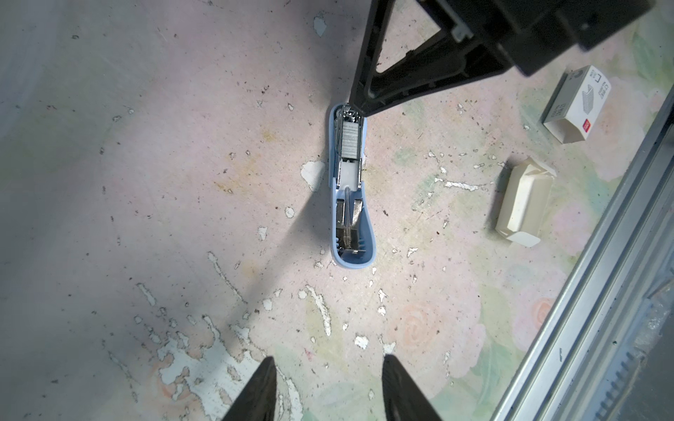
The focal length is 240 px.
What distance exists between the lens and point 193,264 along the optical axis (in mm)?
160

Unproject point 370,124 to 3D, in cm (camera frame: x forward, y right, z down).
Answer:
(18.2, 3.2, -7.5)

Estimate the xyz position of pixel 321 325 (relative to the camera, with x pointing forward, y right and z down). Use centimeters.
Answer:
(17.9, -0.5, 6.8)

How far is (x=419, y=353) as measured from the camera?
0.645 feet

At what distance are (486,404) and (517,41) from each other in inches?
10.19

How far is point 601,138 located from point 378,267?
0.256 m

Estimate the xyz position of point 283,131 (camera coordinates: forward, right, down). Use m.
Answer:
(0.169, -0.032, -0.065)

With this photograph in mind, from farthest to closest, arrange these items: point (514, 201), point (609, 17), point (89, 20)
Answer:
point (514, 201)
point (89, 20)
point (609, 17)

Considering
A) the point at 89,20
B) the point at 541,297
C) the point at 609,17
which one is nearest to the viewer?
the point at 609,17

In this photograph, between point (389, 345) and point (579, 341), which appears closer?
point (389, 345)

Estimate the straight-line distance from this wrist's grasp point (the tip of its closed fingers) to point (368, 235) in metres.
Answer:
0.087

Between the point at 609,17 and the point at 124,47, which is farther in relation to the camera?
the point at 124,47

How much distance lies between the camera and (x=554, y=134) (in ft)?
0.713

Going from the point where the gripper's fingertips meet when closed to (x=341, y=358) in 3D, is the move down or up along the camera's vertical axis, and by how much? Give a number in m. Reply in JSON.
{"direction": "down", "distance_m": 0.043}

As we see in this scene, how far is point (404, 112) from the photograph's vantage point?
187 millimetres

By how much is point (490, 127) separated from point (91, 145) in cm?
29.5

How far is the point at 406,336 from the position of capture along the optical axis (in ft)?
0.635

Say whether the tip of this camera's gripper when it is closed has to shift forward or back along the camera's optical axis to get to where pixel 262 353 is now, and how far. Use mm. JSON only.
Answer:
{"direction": "forward", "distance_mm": 77}

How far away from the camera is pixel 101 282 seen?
0.150 m

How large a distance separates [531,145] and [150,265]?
1.051 ft

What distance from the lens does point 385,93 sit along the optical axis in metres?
0.132

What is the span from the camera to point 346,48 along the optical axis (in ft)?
0.581

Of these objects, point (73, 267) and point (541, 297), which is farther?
point (541, 297)

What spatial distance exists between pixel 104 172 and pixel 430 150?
23.0cm

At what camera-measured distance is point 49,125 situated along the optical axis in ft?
0.466

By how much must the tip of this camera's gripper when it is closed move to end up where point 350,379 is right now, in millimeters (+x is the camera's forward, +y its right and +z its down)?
(91, 18, 59)

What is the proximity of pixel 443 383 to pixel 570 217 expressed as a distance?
19.0 centimetres
